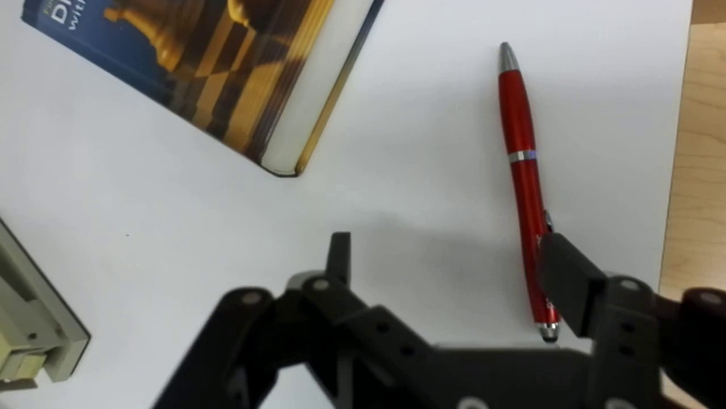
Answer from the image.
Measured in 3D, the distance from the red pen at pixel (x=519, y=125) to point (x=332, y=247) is 105 millimetres.
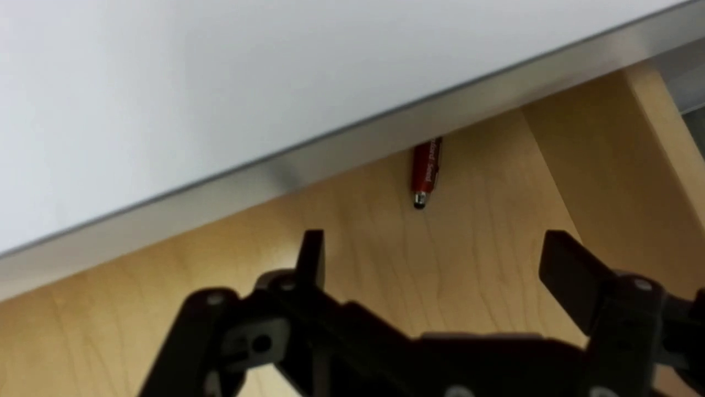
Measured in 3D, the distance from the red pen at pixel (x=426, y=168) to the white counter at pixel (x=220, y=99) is 154 millimetres.
